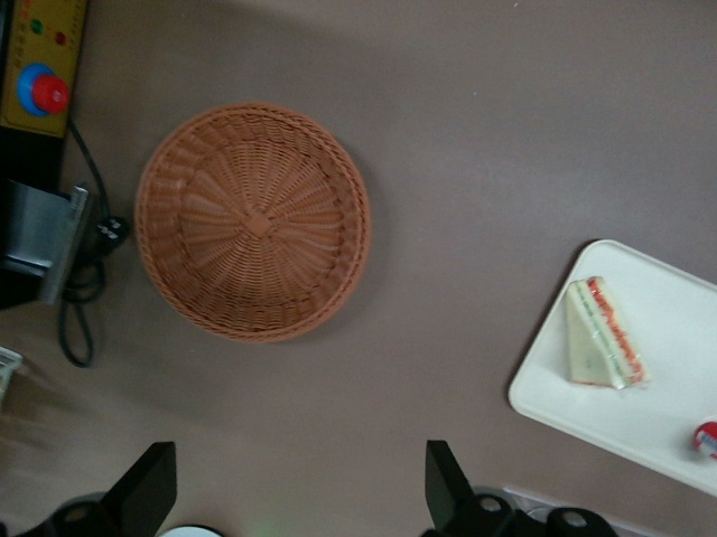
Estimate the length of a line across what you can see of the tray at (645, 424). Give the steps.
Real size ≈ 26.6 cm
Opposite edges: (609, 449), (684, 272)
Apparent size = √((684 - 609)² + (449 - 272)²) = 192 px
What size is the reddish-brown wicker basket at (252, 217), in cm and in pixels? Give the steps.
Real size ≈ 28.9 cm
Opposite edges: (253, 103), (253, 340)
Apparent size = 340 - 103 = 237 px
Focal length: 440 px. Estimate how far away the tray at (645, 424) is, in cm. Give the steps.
Depth = focal length · real size / apparent size = 440 · 26.6 / 192 = 61.0 cm
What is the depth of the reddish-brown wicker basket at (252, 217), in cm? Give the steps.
Depth = focal length · real size / apparent size = 440 · 28.9 / 237 = 53.7 cm
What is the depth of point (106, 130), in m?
0.569
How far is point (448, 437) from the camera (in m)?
0.623
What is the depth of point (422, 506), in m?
0.644
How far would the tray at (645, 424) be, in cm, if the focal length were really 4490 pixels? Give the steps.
Depth = focal length · real size / apparent size = 4490 · 26.6 / 192 = 622.1 cm
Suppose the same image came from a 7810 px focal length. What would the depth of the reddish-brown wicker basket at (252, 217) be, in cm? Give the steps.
Depth = focal length · real size / apparent size = 7810 · 28.9 / 237 = 952.4 cm
